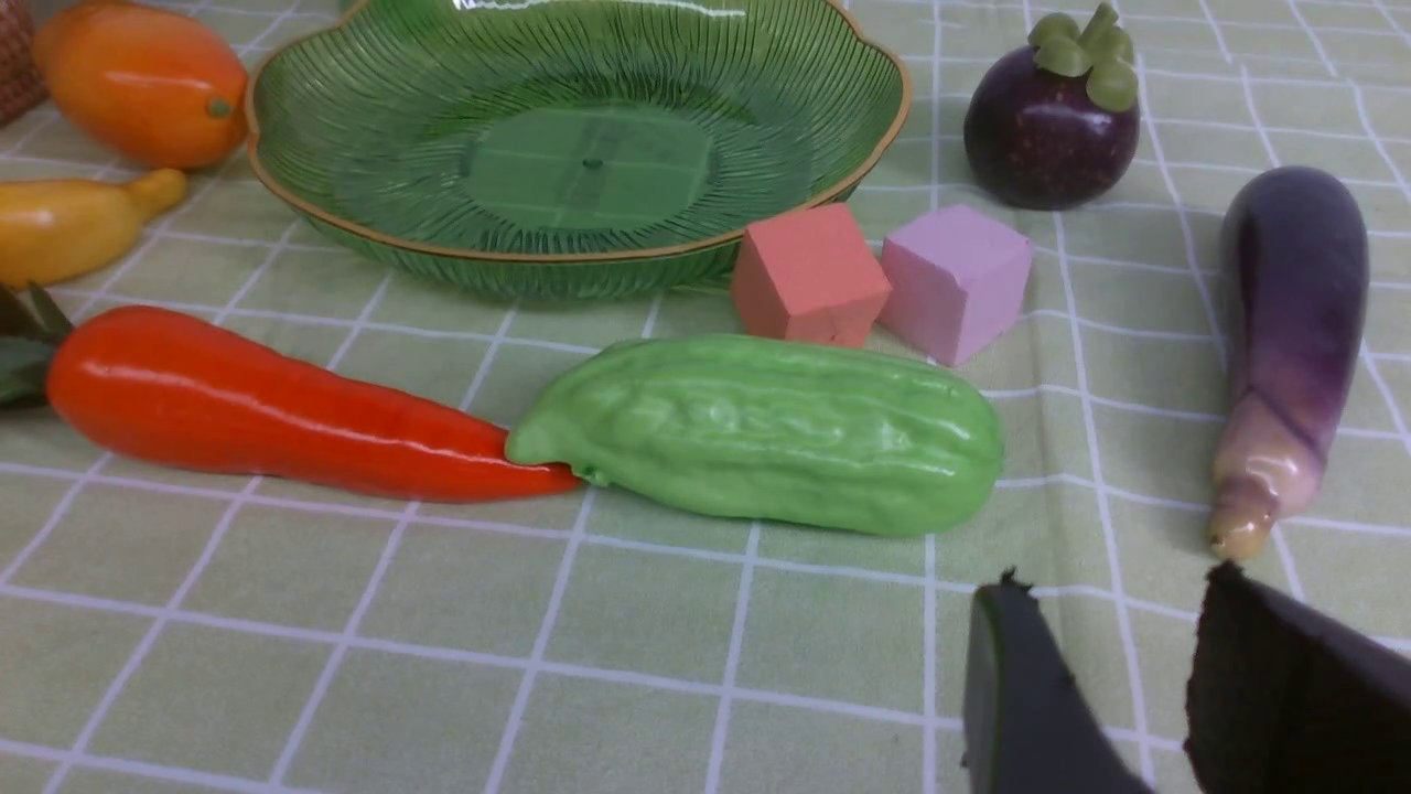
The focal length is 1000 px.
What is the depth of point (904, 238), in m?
0.320
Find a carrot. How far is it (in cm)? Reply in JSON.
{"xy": [275, 407], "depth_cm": 27.0}
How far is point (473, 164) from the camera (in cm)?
41.5
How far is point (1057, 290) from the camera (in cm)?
35.6
